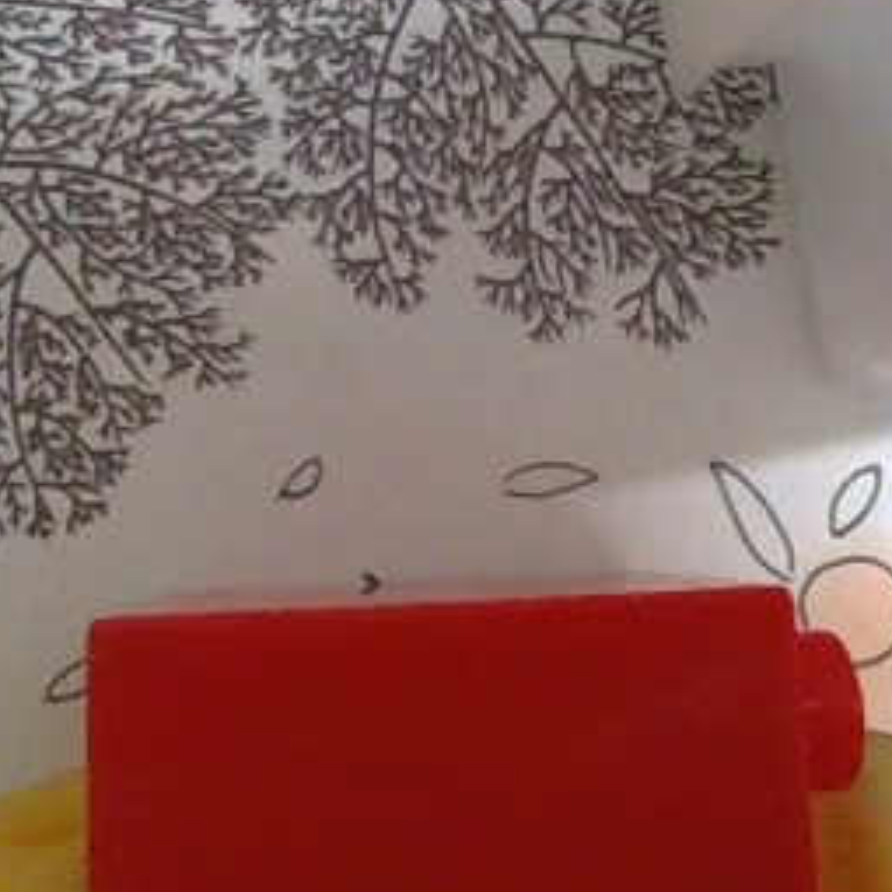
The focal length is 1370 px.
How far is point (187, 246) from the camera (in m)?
0.11
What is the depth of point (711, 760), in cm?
7.5
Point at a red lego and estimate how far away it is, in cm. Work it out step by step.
Position in the image: (452, 872)
Edges: (92, 871), (813, 871)
Span in the image = 813 - 92 = 721 px
True span ≈ 3.9 cm
Depth = focal length · true span / span in the image = 1370 · 3.9 / 721 = 7.4 cm
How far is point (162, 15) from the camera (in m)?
0.11
